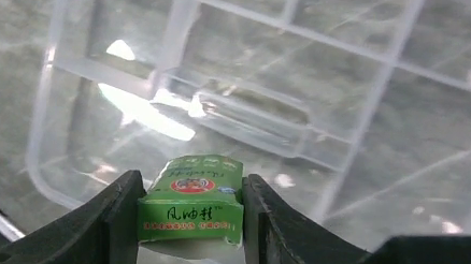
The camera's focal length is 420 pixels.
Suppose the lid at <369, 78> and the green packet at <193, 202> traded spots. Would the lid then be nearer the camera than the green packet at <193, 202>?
yes
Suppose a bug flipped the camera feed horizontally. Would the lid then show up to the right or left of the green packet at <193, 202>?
left
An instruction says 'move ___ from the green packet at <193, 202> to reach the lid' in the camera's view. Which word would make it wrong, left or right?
left
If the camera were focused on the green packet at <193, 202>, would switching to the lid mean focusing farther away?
yes
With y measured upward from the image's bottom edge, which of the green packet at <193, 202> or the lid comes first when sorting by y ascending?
the green packet
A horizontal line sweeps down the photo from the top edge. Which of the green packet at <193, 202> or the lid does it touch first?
the lid
